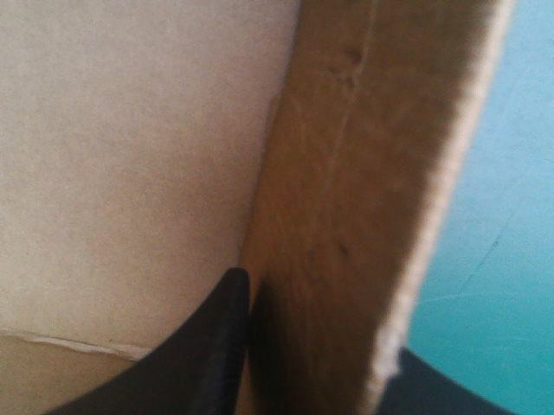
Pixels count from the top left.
Query: How far into the scene is the spot at pixel x=545, y=288, counting from the camera? Answer in a sentence.
Result: The distance from the camera to the spot at pixel x=545, y=288 comes out to 17.2 cm.
Query: What is the distance between the camera and the spot at pixel x=532, y=386? Answer in a sentence.
Result: From where the picture was taken, the spot at pixel x=532, y=386 is about 18.7 cm away.
Query: Where along the depth axis is the spot at pixel x=512, y=374, counting from the camera? Answer in a sentence.
Result: Measured from the camera, the spot at pixel x=512, y=374 is 18.5 cm away.
Query: Depth estimate for the spot at pixel x=489, y=187, please. Answer in a sentence.
Result: The distance from the camera to the spot at pixel x=489, y=187 is 15.9 cm.
Query: depth of the spot at pixel x=498, y=234
Answer in a sentence.
Result: The distance from the camera to the spot at pixel x=498, y=234 is 16.5 cm.
Query: How far is the spot at pixel x=537, y=314 from me, looking through this camera? Answer in a sentence.
Result: The z-distance from the camera to the spot at pixel x=537, y=314 is 17.6 cm.
